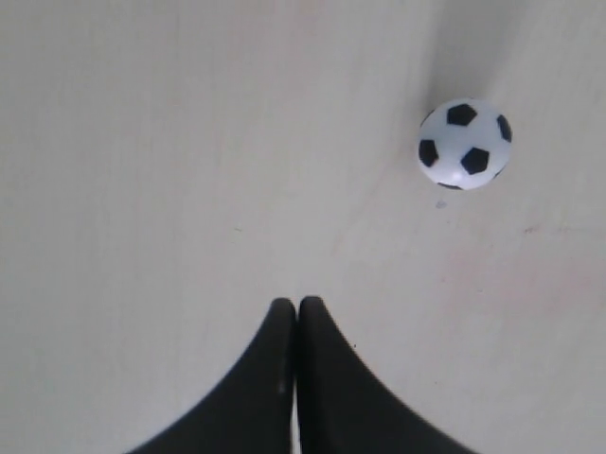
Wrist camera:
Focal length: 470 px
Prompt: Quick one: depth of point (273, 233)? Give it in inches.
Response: Depth: 8.4 in.

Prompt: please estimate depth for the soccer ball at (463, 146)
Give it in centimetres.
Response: The camera is 16.9 cm from the soccer ball at (463, 146).

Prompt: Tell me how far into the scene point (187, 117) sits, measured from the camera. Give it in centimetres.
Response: It's about 18.4 cm away.

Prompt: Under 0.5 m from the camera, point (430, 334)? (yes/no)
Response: Yes

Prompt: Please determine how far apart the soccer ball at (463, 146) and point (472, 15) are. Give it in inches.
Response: Straight line: 2.2 in.

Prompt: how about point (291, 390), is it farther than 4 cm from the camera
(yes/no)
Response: Yes

